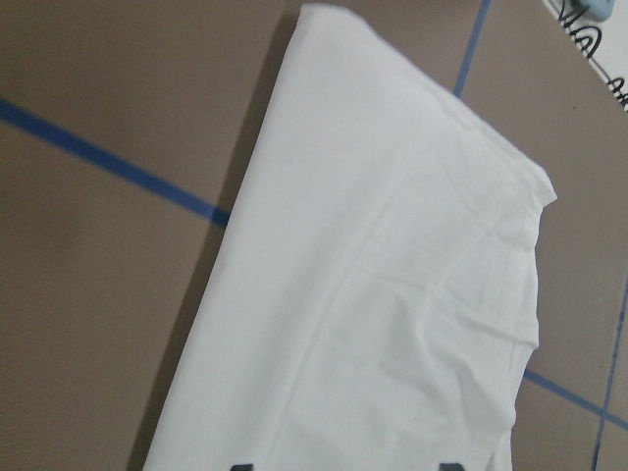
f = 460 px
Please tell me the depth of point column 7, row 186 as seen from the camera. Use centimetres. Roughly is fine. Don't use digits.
Twenty-two centimetres.
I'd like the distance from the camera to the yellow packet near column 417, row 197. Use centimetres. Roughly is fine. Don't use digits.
Not in view.
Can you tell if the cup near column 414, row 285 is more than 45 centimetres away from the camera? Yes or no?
Not in the image.
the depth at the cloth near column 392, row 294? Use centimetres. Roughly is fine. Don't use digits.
Thirty-six centimetres.
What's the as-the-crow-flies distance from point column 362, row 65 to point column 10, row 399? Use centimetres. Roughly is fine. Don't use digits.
Thirty-one centimetres.
